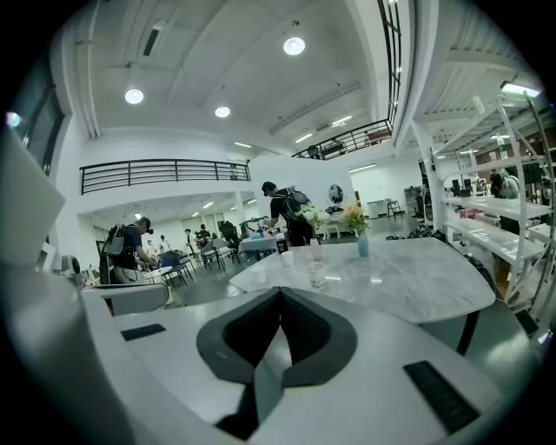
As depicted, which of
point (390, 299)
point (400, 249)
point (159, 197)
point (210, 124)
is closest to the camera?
point (390, 299)

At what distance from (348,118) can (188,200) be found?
7.204m

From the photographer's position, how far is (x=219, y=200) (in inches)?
202.65

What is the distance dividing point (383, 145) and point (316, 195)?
11.077 feet

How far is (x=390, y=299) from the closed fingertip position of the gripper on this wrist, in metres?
0.440

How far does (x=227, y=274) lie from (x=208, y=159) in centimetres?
425.0

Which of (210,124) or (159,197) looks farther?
(210,124)

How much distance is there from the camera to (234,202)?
5210 millimetres

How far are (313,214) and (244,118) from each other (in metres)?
6.367

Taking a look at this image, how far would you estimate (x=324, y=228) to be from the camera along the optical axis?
3957 mm

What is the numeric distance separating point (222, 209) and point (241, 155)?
2.693m

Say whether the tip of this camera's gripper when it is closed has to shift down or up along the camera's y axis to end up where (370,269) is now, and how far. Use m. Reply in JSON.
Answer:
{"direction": "down", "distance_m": 0.146}

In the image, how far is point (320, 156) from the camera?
16.864 feet

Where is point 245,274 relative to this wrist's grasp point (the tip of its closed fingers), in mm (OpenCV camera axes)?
(-213, 262, 677)

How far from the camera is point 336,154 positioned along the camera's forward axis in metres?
4.832

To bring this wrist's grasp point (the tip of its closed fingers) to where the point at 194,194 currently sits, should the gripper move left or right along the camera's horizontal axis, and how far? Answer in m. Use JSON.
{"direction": "left", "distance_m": 2.827}

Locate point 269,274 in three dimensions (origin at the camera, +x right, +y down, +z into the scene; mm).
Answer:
(-60, 283, 715)

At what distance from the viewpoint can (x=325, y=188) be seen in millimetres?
3841

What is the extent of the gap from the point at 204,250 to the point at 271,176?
3.482 m

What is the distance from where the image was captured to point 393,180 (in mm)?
4081

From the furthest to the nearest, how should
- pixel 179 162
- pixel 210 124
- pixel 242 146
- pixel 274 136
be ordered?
pixel 274 136
pixel 242 146
pixel 210 124
pixel 179 162

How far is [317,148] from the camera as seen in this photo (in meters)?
5.186

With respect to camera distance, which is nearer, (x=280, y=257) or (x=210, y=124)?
(x=280, y=257)

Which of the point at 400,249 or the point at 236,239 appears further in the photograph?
the point at 236,239

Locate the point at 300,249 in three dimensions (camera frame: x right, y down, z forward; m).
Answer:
(0.161, 0.207, 1.043)

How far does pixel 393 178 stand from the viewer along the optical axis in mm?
4045

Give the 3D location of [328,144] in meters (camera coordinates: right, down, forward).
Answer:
(2.014, -3.312, 4.776)
